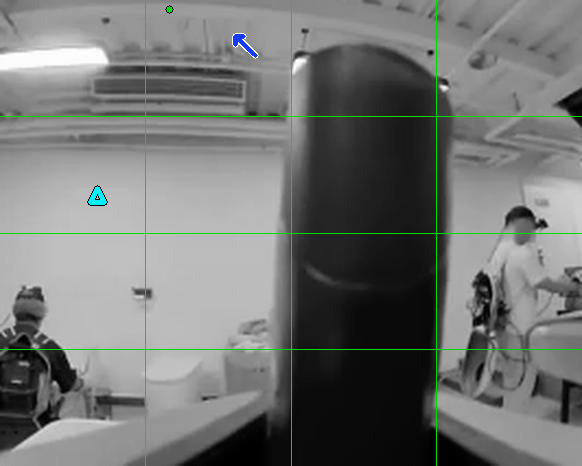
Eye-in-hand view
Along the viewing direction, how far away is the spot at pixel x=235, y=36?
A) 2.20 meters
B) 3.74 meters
A

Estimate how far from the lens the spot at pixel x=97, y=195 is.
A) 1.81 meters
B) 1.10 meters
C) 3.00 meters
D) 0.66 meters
C

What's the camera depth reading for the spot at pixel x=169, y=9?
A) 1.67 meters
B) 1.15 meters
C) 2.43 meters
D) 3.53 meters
A

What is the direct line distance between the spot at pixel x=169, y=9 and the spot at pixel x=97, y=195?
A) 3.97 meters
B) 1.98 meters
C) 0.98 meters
B

